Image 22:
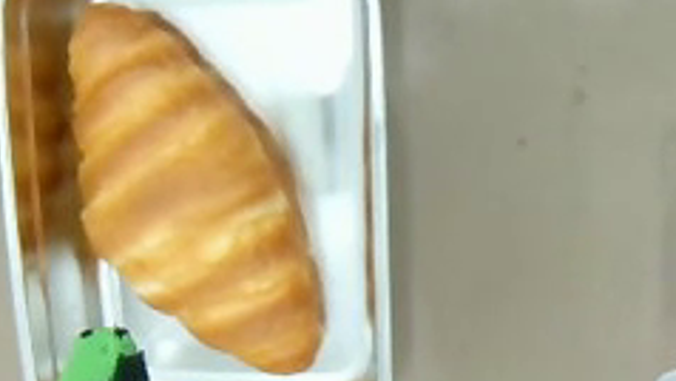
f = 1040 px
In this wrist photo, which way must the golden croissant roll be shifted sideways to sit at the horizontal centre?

right

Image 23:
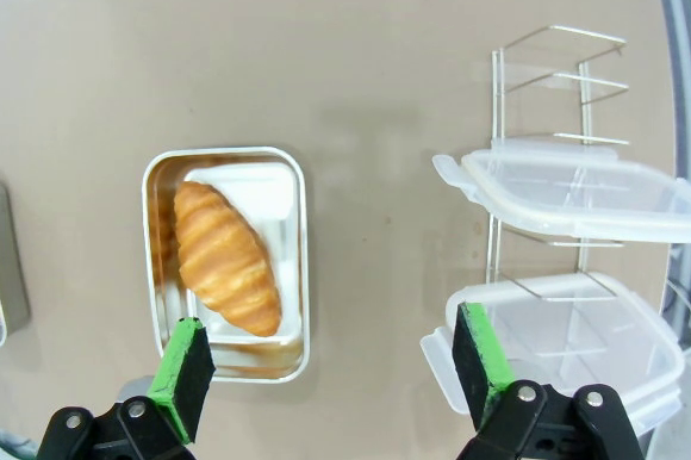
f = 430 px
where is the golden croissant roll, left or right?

left

